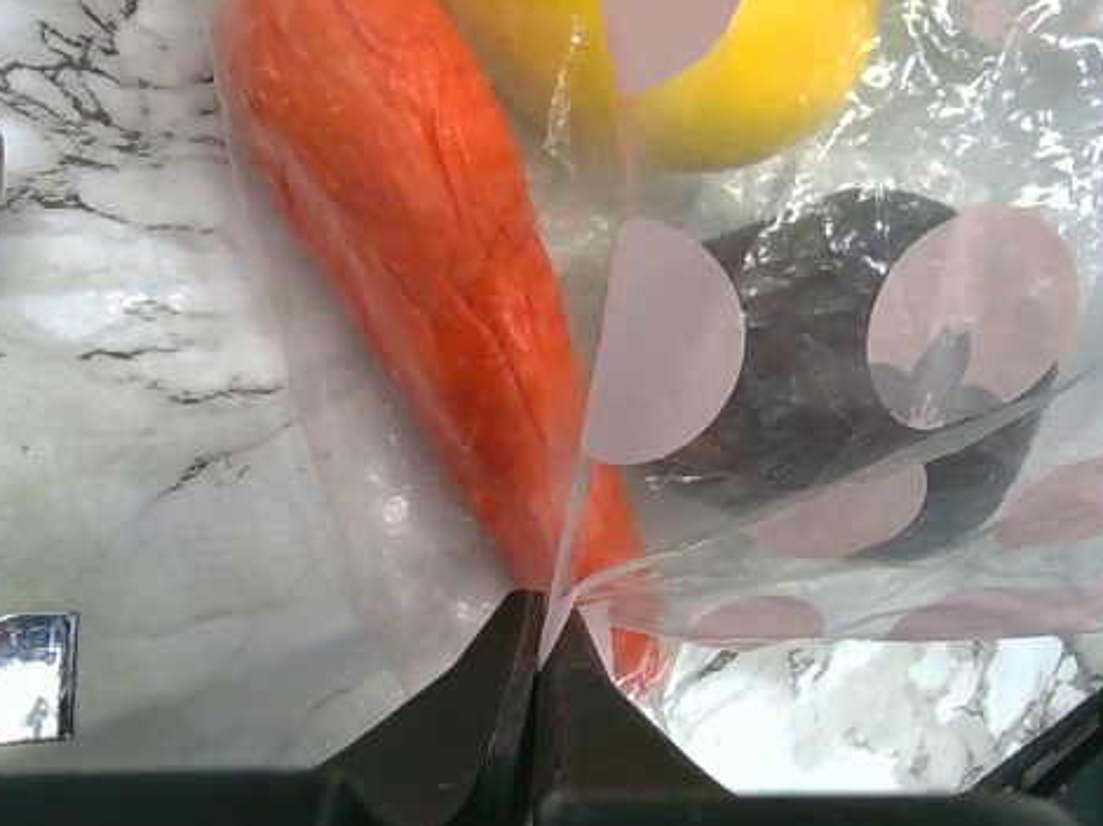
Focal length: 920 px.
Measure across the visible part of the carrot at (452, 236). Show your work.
Real span ≈ 3.5 cm
Endpoints: (345, 306), (527, 189)
Apparent span = √((527 - 345)² + (306 - 189)²) = 216 px
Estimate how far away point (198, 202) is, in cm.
14.3
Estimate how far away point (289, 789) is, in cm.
3.5
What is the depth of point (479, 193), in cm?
13.3
